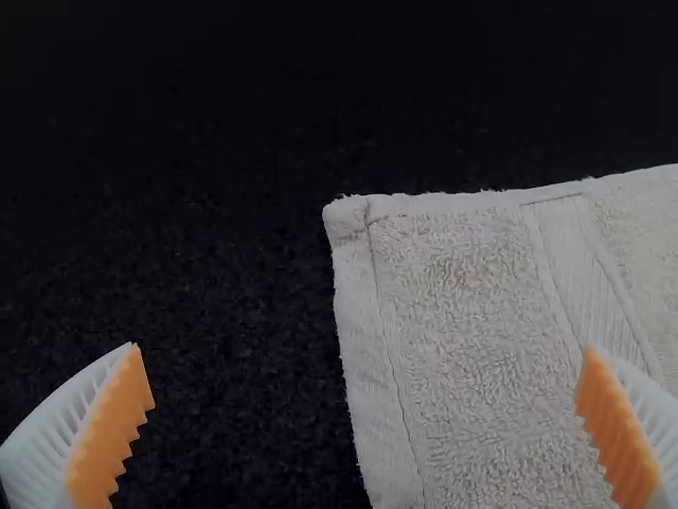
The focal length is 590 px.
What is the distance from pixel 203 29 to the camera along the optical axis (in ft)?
0.733

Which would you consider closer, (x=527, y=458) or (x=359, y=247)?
(x=527, y=458)

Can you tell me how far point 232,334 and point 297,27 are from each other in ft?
0.458

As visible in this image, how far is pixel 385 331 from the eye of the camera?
151 millimetres

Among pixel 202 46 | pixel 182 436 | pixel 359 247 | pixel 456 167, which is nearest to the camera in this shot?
pixel 182 436

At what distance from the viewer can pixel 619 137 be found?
0.202 m

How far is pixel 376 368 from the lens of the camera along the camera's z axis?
0.475 ft

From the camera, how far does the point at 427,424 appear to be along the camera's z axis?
140mm

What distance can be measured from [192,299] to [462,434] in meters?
0.081

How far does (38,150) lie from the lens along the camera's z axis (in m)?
0.184

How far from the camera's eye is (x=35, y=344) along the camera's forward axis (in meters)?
0.144

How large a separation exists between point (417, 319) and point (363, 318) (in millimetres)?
15

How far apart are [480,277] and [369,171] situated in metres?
0.050

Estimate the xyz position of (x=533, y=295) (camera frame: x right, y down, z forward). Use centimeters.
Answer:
(4.7, 0.9, 16.1)

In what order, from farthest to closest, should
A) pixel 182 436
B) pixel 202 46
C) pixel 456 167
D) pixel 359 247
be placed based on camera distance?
pixel 202 46
pixel 456 167
pixel 359 247
pixel 182 436

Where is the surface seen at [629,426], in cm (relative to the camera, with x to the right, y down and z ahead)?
(4.8, 3.0, 9.5)

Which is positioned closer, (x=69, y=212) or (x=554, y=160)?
(x=69, y=212)

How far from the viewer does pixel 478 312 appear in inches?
6.21

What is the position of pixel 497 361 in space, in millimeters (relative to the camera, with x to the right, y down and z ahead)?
(34, 25, 150)

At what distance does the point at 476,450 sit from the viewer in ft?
0.447

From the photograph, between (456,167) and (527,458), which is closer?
(527,458)

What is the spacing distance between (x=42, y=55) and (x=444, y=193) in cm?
19.8

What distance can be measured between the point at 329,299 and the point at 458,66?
11.4 cm
